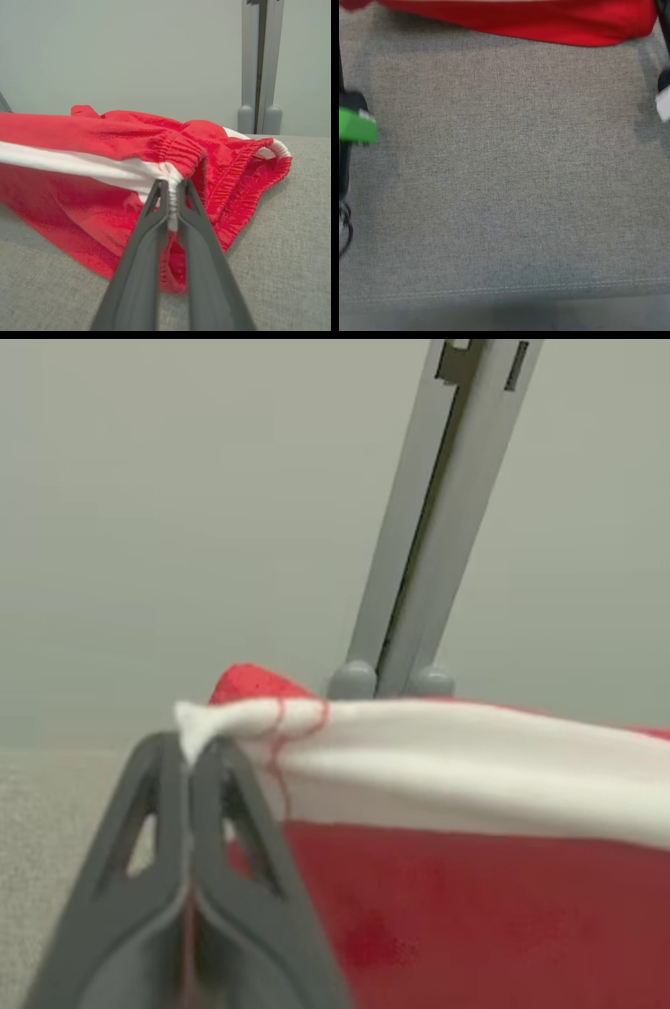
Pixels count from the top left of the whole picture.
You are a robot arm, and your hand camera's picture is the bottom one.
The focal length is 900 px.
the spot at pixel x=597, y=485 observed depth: 74.3cm
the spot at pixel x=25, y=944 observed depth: 22.2cm
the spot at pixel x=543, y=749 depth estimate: 14.3cm
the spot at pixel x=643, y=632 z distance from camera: 82.8cm
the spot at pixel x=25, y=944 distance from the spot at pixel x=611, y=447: 63.2cm
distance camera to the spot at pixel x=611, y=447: 73.1cm
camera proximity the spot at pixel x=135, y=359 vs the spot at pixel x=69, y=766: the spot at pixel x=69, y=766
